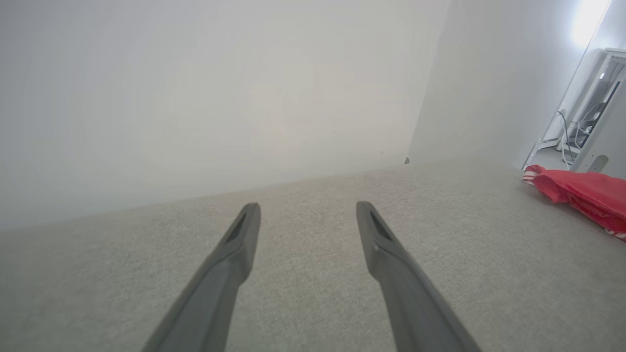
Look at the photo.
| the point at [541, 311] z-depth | 18.8 centimetres |
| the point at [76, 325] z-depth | 15.6 centimetres |
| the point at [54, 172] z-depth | 35.1 centimetres |
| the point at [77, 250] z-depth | 22.0 centimetres |
